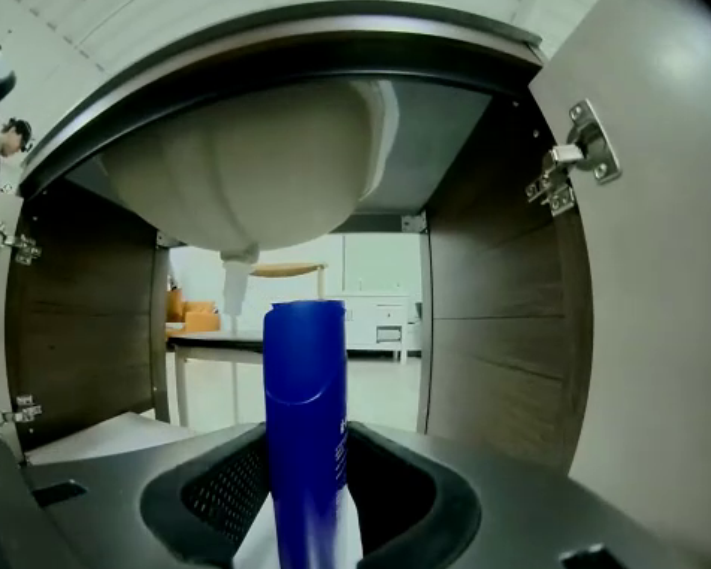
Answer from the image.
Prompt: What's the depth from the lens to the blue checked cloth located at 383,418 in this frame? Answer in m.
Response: No blue checked cloth in view

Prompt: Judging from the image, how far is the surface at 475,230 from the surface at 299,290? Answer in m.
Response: 2.86

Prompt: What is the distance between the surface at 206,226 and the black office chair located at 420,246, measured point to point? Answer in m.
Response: Black office chair not visible

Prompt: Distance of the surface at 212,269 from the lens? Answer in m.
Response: 2.99

